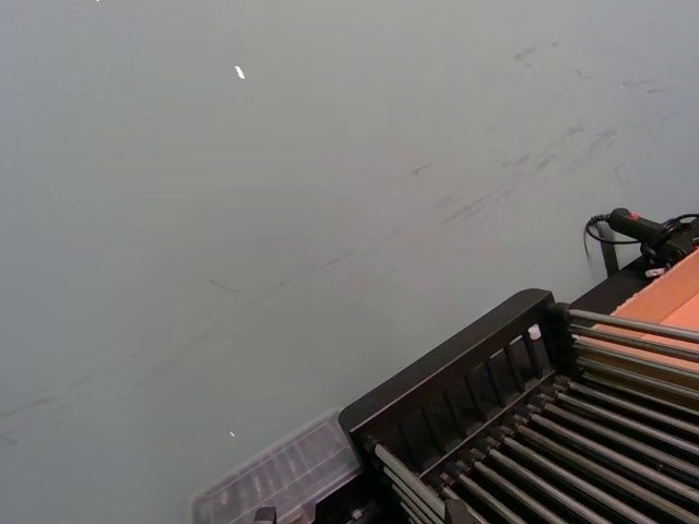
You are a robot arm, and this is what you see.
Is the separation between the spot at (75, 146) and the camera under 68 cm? Yes
